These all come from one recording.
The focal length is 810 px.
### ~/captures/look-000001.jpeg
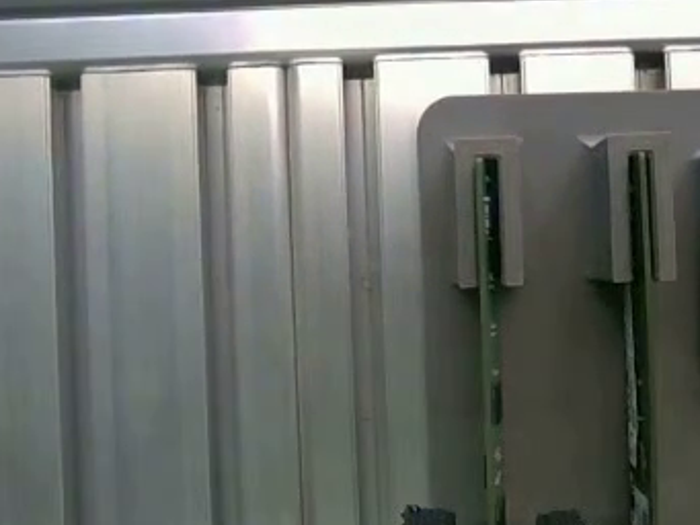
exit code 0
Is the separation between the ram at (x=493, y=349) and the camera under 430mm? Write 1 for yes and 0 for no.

1

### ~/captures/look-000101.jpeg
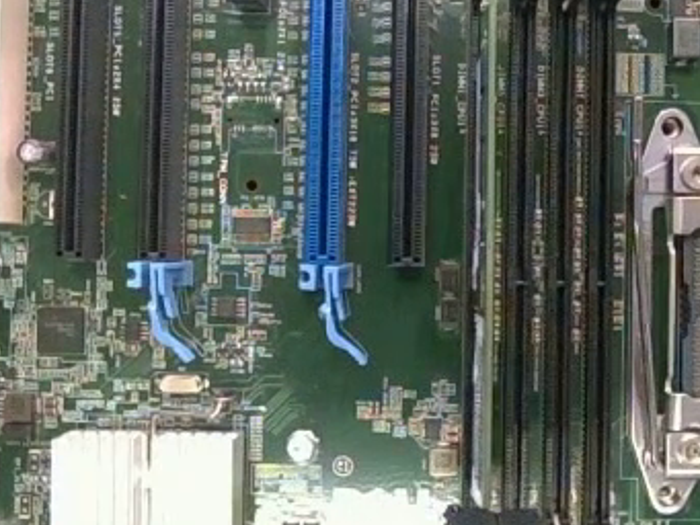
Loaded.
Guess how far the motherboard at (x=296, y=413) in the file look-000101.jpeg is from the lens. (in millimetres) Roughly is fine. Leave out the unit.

210

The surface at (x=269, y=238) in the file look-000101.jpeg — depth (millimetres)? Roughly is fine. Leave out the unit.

211

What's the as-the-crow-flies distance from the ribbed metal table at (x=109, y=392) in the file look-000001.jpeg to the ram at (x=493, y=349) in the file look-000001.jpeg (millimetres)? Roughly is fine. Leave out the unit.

105

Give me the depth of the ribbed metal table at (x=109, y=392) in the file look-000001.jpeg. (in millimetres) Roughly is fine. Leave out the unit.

228

